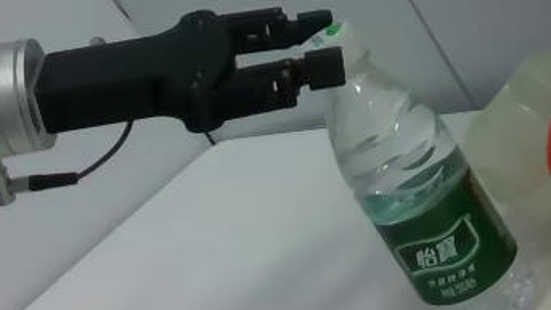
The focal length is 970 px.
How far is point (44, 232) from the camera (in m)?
1.012
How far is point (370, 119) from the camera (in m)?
0.479
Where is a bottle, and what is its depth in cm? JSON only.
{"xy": [407, 171], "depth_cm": 47.6}
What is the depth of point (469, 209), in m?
0.487
